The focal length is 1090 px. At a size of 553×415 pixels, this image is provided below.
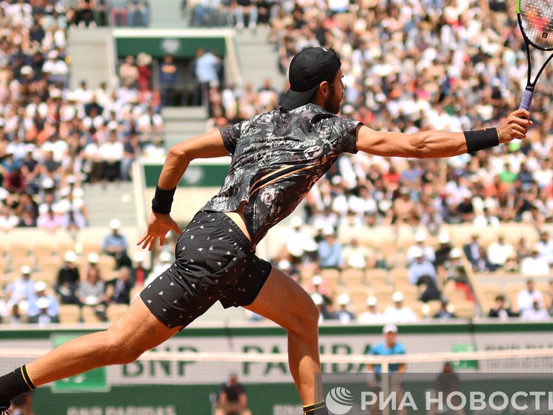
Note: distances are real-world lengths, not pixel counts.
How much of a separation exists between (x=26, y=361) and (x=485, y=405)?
6.06 meters

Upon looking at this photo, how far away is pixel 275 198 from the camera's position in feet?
19.8

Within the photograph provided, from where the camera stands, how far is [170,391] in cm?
1499

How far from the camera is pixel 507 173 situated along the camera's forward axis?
21.0 metres

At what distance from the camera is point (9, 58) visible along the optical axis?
22.8 metres

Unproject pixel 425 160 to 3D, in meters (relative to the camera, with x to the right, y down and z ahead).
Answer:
(2.80, -0.88, 20.46)

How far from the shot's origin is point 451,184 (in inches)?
800

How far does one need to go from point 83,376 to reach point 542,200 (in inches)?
382

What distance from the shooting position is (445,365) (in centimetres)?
1466

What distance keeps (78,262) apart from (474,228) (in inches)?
271

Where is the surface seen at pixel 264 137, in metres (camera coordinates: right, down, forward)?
(-0.07, -0.39, 6.15)

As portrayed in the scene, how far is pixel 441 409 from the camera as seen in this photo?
47.4ft

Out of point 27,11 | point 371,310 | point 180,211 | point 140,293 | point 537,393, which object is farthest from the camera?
point 27,11

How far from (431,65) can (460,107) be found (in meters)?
1.76

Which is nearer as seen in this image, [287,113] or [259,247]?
[287,113]

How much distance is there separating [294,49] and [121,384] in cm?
1165

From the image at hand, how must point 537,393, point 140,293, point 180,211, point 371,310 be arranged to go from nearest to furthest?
point 140,293 < point 537,393 < point 371,310 < point 180,211

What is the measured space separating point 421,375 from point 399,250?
4411 mm

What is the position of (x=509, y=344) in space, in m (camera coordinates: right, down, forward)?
(3.45, 2.03, 16.08)

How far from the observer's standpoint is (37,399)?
578 inches

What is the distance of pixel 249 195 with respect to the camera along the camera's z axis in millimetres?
6054

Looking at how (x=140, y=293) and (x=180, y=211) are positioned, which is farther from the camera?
(x=180, y=211)

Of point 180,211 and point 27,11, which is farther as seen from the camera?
point 27,11
